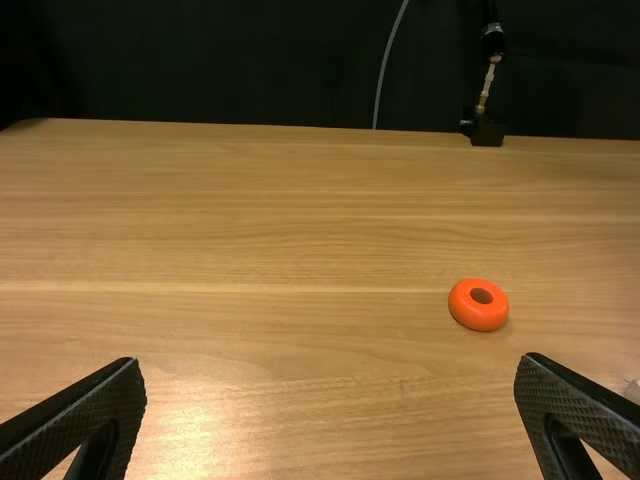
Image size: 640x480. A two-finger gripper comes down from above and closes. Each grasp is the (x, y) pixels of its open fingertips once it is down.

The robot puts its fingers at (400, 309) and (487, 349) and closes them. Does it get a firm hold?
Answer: No

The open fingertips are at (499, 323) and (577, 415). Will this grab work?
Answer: No

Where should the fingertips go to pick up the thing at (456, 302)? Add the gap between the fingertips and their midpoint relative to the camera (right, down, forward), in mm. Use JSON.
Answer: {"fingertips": [[434, 293], [519, 330]], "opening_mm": 65, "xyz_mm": [115, 55, 295]}

